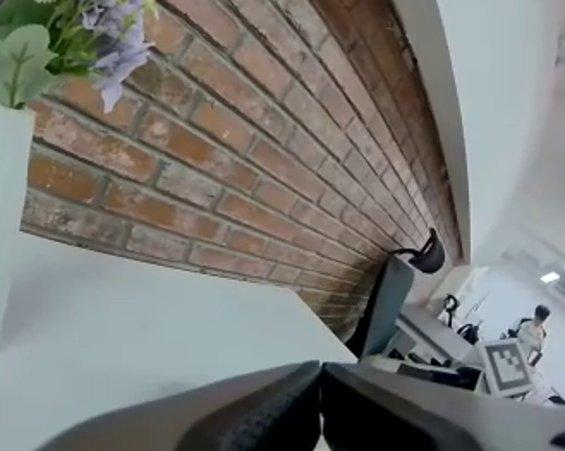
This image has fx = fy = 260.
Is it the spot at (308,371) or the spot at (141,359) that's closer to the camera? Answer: spot at (308,371)
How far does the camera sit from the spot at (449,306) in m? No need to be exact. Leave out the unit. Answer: 2.3
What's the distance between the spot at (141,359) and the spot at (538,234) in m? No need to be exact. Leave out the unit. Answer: 3.4
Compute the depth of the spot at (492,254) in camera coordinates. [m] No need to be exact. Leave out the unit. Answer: 2.3
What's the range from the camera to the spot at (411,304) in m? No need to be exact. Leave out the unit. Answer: 1.9
